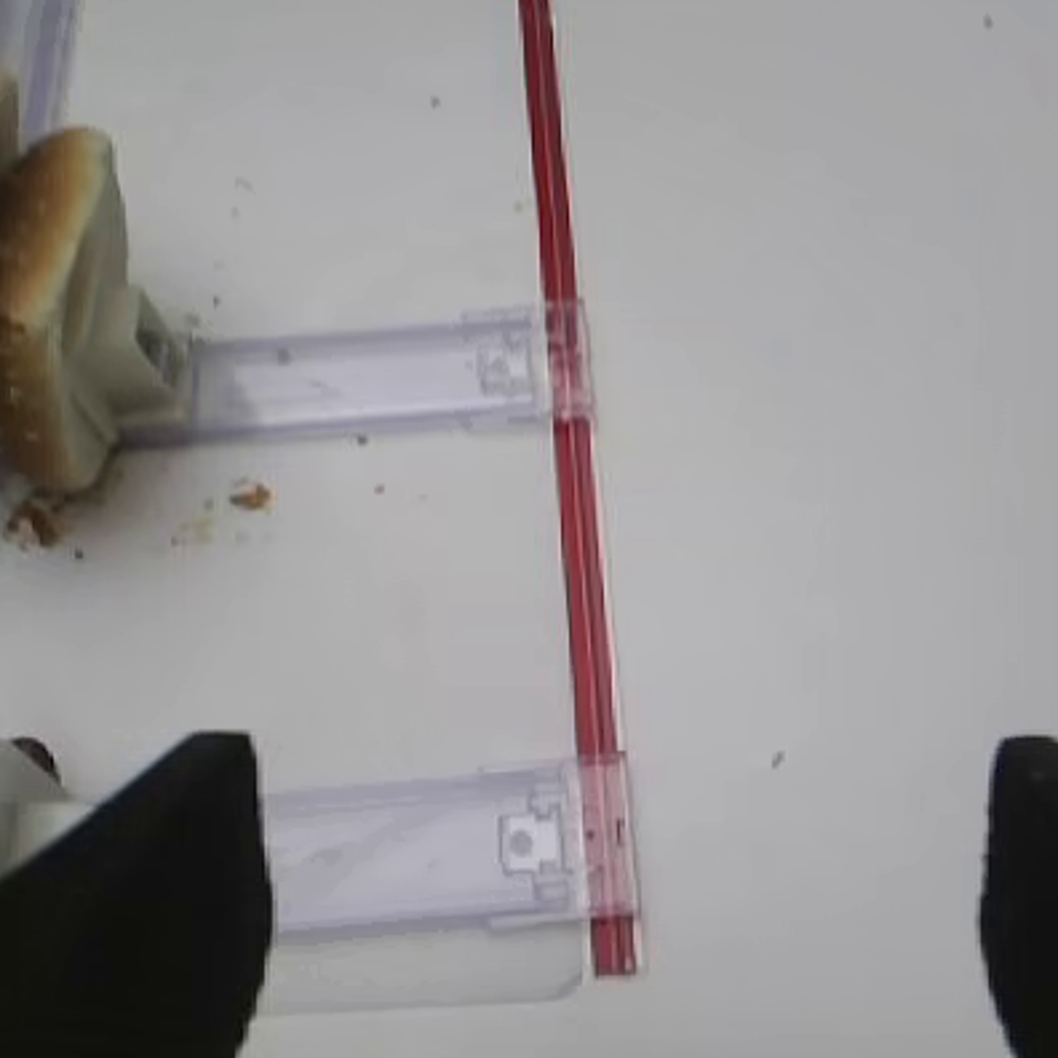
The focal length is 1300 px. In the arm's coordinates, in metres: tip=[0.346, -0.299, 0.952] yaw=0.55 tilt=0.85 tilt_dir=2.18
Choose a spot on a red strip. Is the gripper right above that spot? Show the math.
Red strip: at (575, 455)
Where the gripper would land: (672, 1017)
Gap right in the picture ≈ -0.025 m
Gap up in the picture ≈ 0.147 m
Picture right, in the arm's axes = (cos(yaw), sin(yaw)) = (cos(0.55), sin(0.55)) = (0.853, 0.523)
Picture up, in the arm's axes = (-sin(yaw), cos(yaw)) = (-0.523, 0.853)
Move = gap right · picture right + gap up · picture up = -0.025 · (0.853, 0.523) + 0.147 · (-0.523, 0.853) = (-0.098, 0.112) m
Target = tip + move = (0.346, -0.299) + (-0.098, 0.112) = (0.248, -0.187) m
Length of the move = √((-0.098)² + 0.112²) = 0.149 m
Lined up (within 0.02 m)? 0.149 ≥ 0.02, so no
